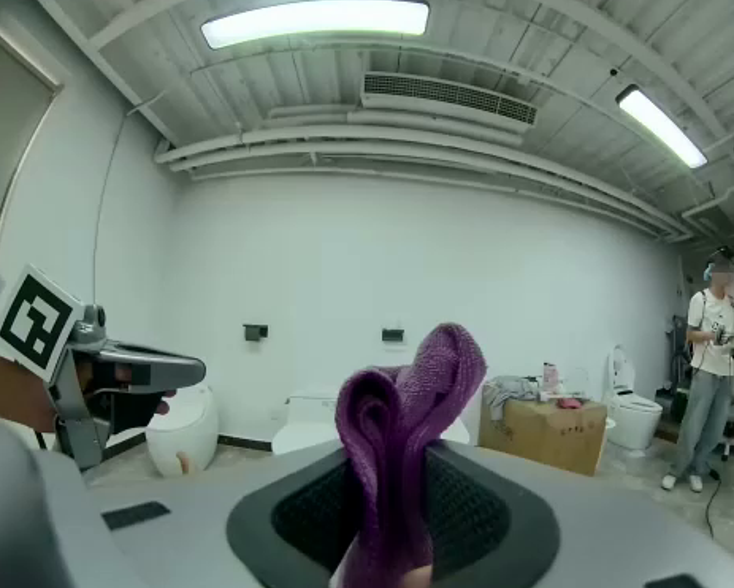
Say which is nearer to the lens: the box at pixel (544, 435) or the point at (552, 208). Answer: That's the box at pixel (544, 435).
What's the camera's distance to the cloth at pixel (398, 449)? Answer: The depth is 8.7 centimeters.
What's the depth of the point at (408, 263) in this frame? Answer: Close to 187.2 centimeters.
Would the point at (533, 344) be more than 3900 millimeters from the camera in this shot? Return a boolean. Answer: False
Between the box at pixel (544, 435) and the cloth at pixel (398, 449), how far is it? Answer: Estimated: 141.5 centimeters.
